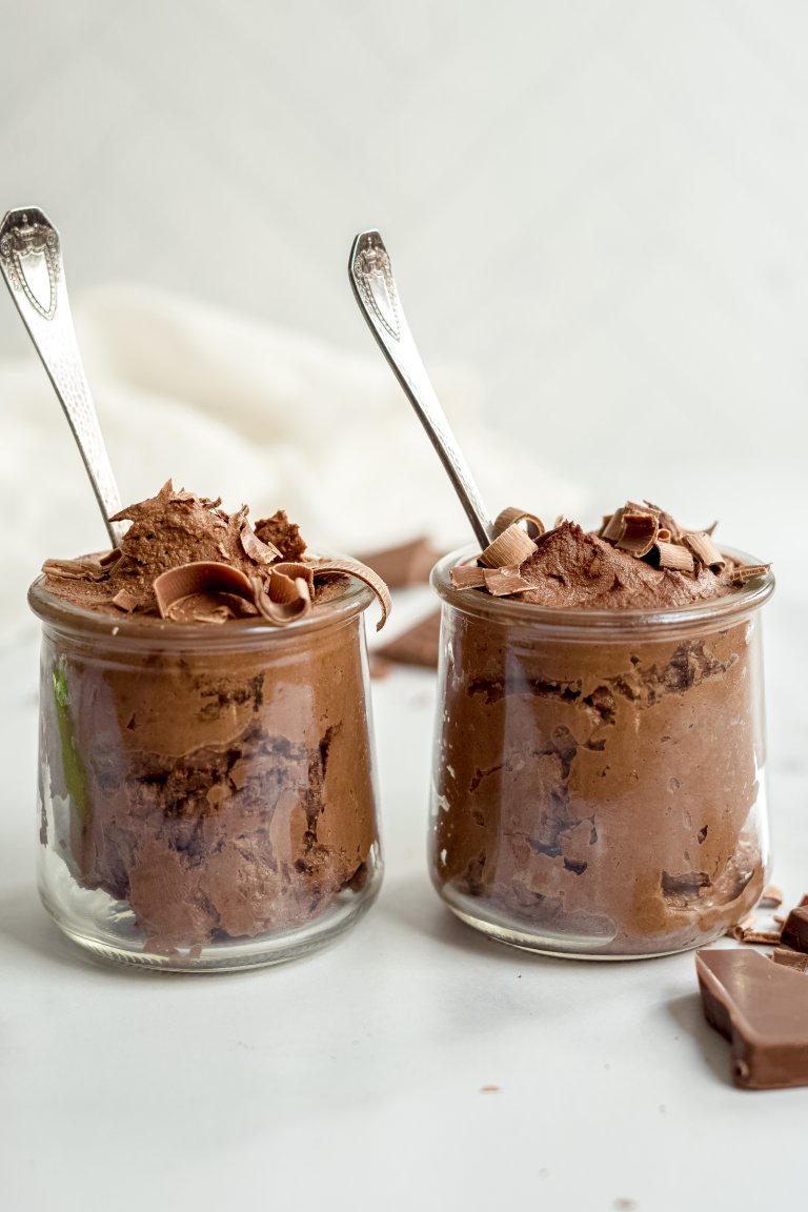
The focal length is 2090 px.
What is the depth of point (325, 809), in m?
0.429
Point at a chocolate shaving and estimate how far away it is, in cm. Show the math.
Position in the image: (201, 591)
Edge pixels: (154, 594), (254, 590)
Apparent size = sqrt((254 - 154)^2 + (594 - 590)^2) = 100 px
Real size ≈ 2.0 cm
Distance from the camera = focal length * real size / apparent size = 2090 * 2.0 / 100 = 41.8 cm
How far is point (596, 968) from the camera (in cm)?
43.7
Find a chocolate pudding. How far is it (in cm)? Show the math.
Position in the image: (205, 740)
Edge pixels: (194, 496), (213, 965)
Apparent size = sqrt((213 - 194)^2 + (965 - 496)^2) = 469 px
Real size ≈ 9.5 cm
Distance from the camera = focal length * real size / apparent size = 2090 * 9.5 / 469 = 42.3 cm
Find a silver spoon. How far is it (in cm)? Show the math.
Position in the image: (410, 368)
Edge pixels: (355, 240), (488, 543)
Apparent size = sqrt((488 - 355)^2 + (543 - 240)^2) = 331 px
Real size ≈ 7.3 cm
Distance from the camera = focal length * real size / apparent size = 2090 * 7.3 / 331 = 46.1 cm
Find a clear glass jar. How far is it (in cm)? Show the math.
Position in the image: (601, 772)
Edge pixels: (579, 612), (623, 957)
Apparent size = sqrt((623 - 579)^2 + (957 - 612)^2) = 348 px
Real size ≈ 7.1 cm
Distance from the camera = focal length * real size / apparent size = 2090 * 7.1 / 348 = 42.6 cm
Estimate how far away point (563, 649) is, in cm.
41.8
